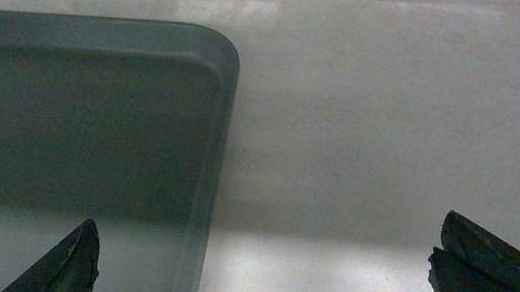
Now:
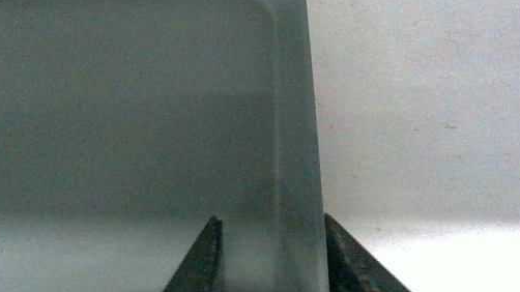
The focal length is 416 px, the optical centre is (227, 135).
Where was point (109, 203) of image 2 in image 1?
[79, 201]
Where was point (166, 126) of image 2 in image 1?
[129, 154]
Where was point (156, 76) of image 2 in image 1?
[129, 119]
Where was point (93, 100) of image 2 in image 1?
[81, 132]
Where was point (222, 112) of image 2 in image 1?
[170, 148]
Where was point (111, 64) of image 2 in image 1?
[98, 108]
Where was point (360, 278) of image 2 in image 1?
on the gripper
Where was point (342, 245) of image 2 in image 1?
on the gripper
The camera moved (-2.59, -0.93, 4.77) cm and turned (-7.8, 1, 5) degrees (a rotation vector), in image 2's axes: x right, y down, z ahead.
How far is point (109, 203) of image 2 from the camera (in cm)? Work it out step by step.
Same point in image 1: (79, 201)
Lens distortion: small
Without the rotation = (79, 201) rotated by (7.8, -1, -5) degrees = (77, 157)
Disparity in y = 157 - 203 = -46 px
Pixels from centre = 157 - 135 = 22 px
Depth = (focal length * move down - pixels from centre * move ahead) / disparity = (416 * (-0.93) - 22 * 4.77) / (-46) = (-386.88 - 104.94) / (-46) = -491.82 / (-46) = 10.7 cm
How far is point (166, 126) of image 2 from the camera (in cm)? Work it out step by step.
Same point in image 1: (129, 154)
Lens distortion: small
Without the rotation = (129, 154) rotated by (7.8, -1, -5) degrees = (121, 106)
Disparity in x = 121 - 166 = -45 px
Pixels from centre = 121 - 227 = -106 px
Depth = (focal length * move right - pixels from centre * move ahead) / disparity = (416 * (-2.59) - (-106) * 4.77) / (-45) = (-1077.44 - (-505.62)) / (-45) = -571.82 / (-45) = 12.7 cm
